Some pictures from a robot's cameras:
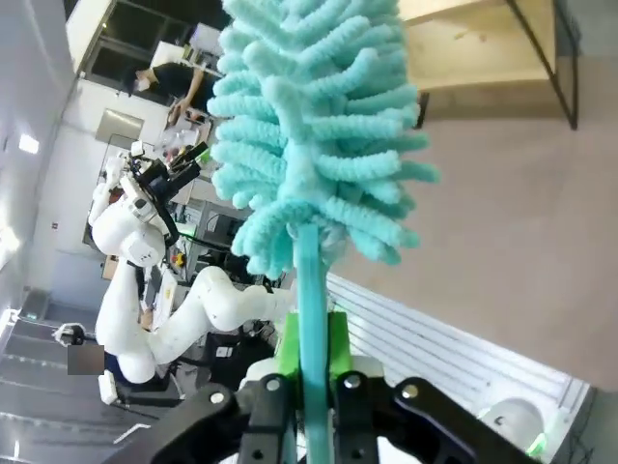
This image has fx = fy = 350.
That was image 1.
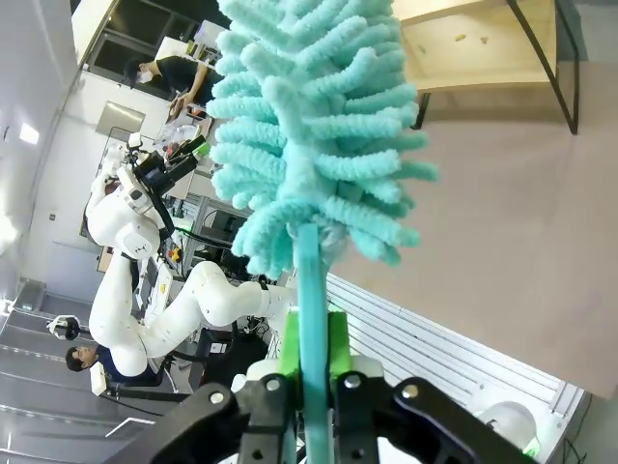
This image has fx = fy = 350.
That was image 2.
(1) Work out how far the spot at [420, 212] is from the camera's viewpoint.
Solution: 752 mm, roughly.
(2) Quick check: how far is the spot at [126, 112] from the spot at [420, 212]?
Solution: About 6496 mm.
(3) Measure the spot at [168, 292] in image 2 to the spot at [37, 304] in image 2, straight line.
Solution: About 4658 mm apart.
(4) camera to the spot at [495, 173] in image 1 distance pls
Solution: 622 mm from the camera.
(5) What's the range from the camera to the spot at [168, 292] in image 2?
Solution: 2360 mm.
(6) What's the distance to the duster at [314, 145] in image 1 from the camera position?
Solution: Its depth is about 108 mm.
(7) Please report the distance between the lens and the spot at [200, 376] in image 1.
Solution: About 2464 mm from the camera.
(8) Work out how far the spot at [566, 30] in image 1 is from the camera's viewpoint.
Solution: 473 mm.
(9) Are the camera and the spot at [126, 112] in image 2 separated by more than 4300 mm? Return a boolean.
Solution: true
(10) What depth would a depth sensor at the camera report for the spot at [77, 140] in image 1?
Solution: The depth is 5184 mm.
